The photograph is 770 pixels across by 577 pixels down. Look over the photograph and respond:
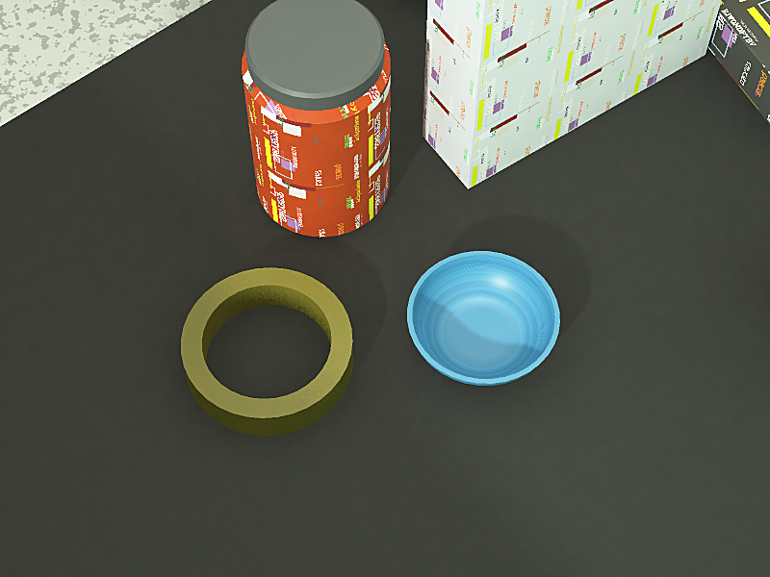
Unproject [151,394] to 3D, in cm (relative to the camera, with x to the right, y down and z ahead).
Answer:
(-13.8, 6.3, 85.2)

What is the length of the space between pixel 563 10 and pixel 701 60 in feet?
0.626

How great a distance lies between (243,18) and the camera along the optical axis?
3.287ft

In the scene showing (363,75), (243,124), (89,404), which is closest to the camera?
(363,75)

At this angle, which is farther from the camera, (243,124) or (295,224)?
(243,124)

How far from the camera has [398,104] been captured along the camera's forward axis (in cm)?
96.4

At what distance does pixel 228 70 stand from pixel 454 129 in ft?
0.580

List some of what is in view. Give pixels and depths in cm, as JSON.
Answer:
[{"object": "jar", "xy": [319, 113], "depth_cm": 80.1}]

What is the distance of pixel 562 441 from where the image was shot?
83.7 centimetres

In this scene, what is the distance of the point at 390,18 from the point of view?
1.002 metres

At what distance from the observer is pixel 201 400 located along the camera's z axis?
2.742 feet

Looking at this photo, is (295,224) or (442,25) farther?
(295,224)

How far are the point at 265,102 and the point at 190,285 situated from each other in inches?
5.61

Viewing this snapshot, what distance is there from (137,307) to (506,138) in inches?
9.96

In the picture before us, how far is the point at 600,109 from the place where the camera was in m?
0.953

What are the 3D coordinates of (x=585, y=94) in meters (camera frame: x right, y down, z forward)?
(0.129, -0.125, 0.926)

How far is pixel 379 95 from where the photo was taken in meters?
0.814

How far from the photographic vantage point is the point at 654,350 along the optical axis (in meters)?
0.868
